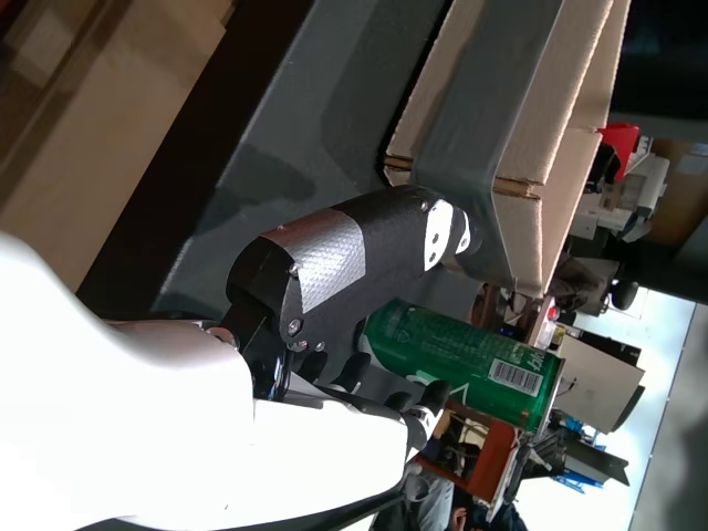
Which of these two is further from the camera: the spot at pixel (x=503, y=299), the spot at pixel (x=564, y=465)?
the spot at pixel (x=503, y=299)

Where along the depth axis is the can at pixel (x=465, y=360), counting from the camera?
0.27 m

For the spot at pixel (x=556, y=465) and the box at pixel (x=520, y=122), which is farther from the camera?
the spot at pixel (x=556, y=465)

I'm checking: the spot at pixel (x=651, y=194) further than 8 m from the camera? Reply YES or NO.
NO

